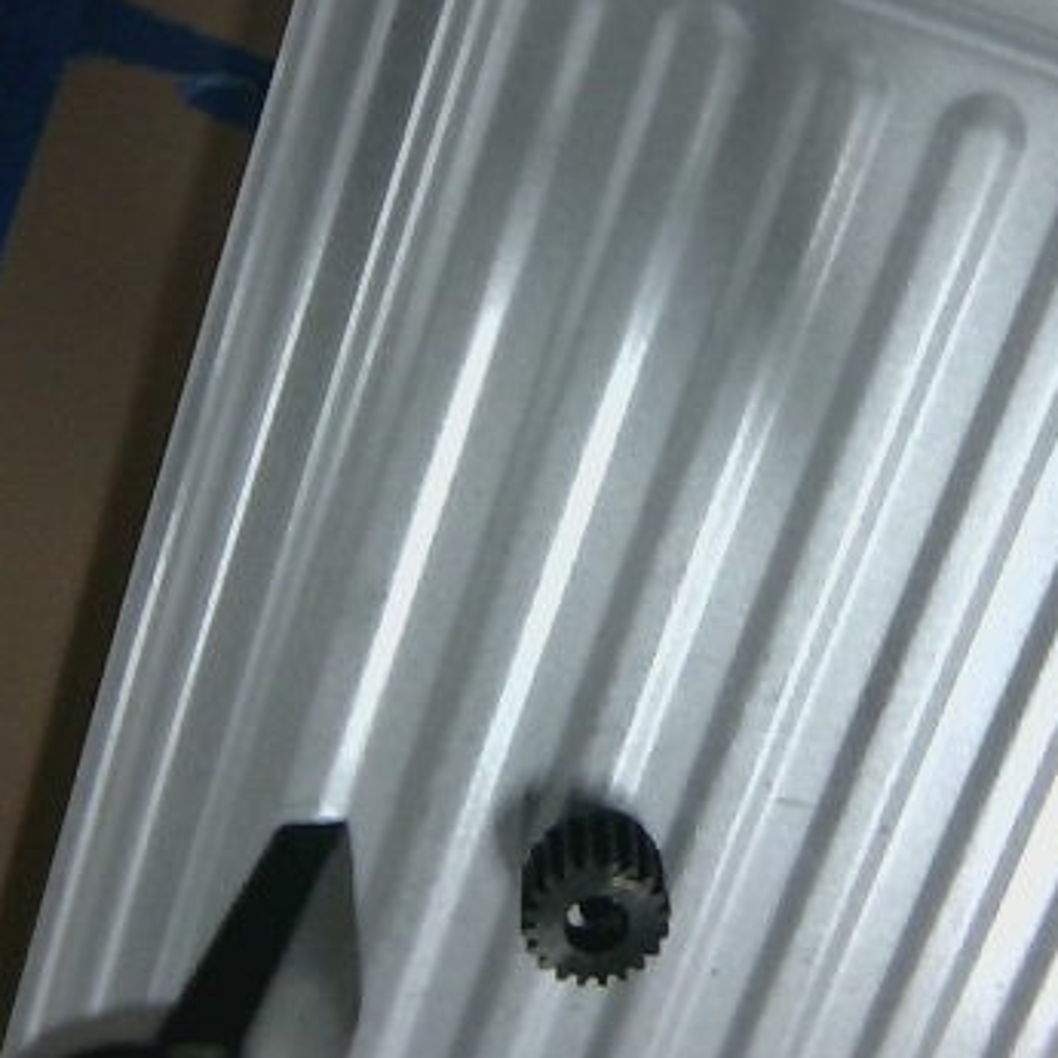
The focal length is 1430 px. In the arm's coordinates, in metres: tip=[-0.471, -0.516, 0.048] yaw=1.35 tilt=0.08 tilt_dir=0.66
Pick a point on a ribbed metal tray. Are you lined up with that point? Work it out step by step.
Ribbed metal tray: pixel (890, 372)
Where the gripper would land: (730, 674)
Gap right in the image ≈ 0.023 m
Gap up in the image ≈ 0.044 m
Image right, in the arm's axes = (cos(yaw), sin(yaw)) = (cos(1.35), sin(1.35)) = (0.219, 0.976)
Image up, in the arm's axes = (-sin(yaw), cos(yaw)) = (-0.976, 0.219)
Move = gap right · image right + gap up · image up = 0.023 · (0.219, 0.976) + 0.044 · (-0.976, 0.219) = (-0.038, 0.032) m
Goal = tip + move = (-0.471, -0.516) + (-0.038, 0.032) = (-0.509, -0.484) m
Distance to move = √((-0.038)² + 0.032²) = 0.050 m
Lined up (within 0.02 m)? 0.050 ≥ 0.02, so no
